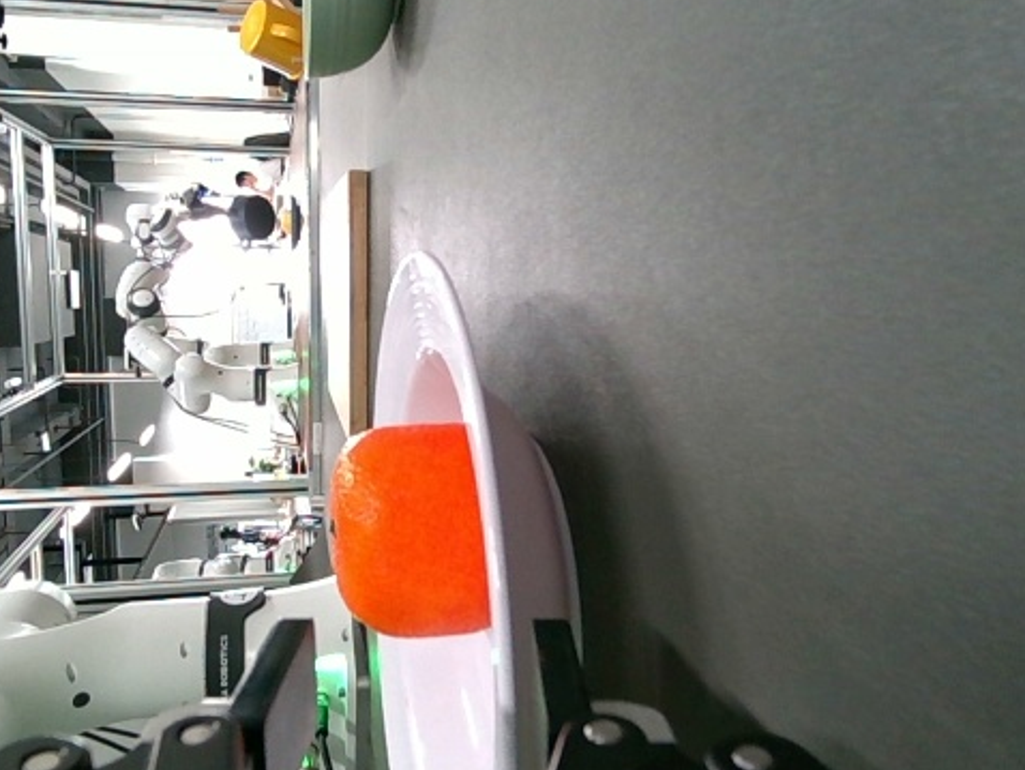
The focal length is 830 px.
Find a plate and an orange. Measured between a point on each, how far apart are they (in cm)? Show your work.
Plate: pixel (462, 693), depth: about 30.0 cm
Orange: pixel (410, 565), depth: about 21.6 cm
Difference across the image: about 6.7 cm
Depth difference = 30.0 - 21.6 = 8.4 cm
Straight-line distance = sqrt(difference across the image^2 + depth difference^2) = sqrt(6.7^2 + 8.4^2) = 10.7 cm
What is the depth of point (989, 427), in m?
0.093
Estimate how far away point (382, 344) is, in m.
0.320
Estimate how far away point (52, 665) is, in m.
0.729
